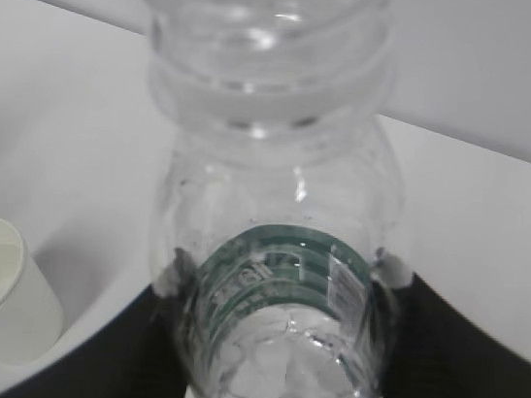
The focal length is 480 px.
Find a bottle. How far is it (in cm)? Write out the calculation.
Pixel: (300, 95)
Edge pixels: (156, 205), (403, 198)
Apparent span = sqrt((403 - 156)^2 + (205 - 198)^2) = 247 px
True span: about 20.7 cm
Distance = focal length * true span / apparent span = 480 * 20.7 / 247 = 40.2 cm
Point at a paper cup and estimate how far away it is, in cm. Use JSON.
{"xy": [19, 318], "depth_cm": 28.5}
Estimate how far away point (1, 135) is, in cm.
46.6
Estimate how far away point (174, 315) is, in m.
0.096
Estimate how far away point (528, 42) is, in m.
0.361
